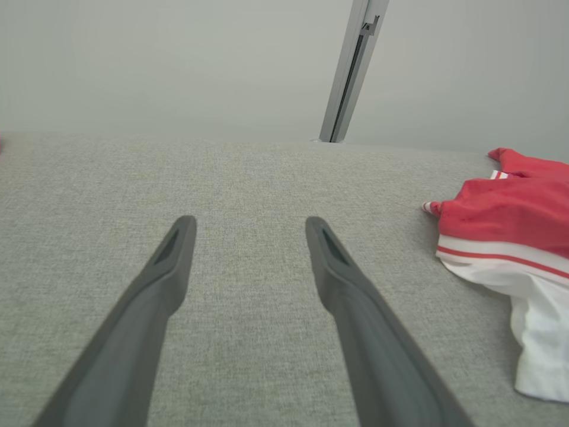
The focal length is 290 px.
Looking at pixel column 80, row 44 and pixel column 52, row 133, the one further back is pixel column 80, row 44.
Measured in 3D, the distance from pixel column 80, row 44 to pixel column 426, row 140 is 80 centimeters.
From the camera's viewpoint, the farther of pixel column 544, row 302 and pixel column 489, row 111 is pixel column 489, row 111.
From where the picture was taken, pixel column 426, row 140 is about 76 centimeters away.
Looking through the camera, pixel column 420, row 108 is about 70 centimeters away.
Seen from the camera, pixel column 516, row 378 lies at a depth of 16 centimeters.
